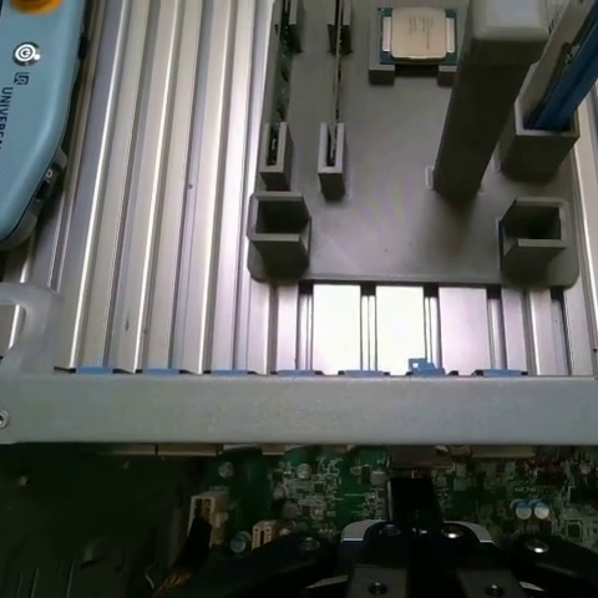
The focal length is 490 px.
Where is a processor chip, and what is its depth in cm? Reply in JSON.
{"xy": [419, 30], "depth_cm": 33.5}
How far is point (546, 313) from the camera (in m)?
0.305
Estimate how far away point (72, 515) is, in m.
0.160
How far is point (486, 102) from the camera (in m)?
0.230
